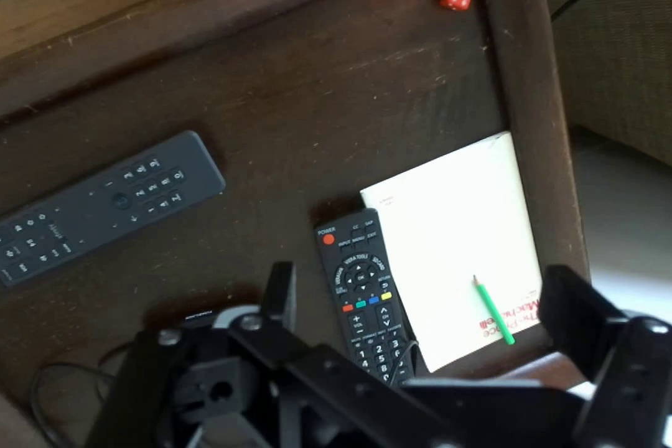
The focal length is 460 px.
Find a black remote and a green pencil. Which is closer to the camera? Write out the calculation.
Black remote: pixel (361, 280), depth ~ 36.9 cm
Green pencil: pixel (493, 310), depth ~ 40.7 cm
Compare the depths: 36.9 < 40.7
Closer: black remote
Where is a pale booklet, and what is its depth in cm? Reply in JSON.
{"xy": [444, 236], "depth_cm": 38.5}
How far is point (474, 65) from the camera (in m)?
0.340
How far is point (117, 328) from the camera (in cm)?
37.1
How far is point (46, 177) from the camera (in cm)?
31.9
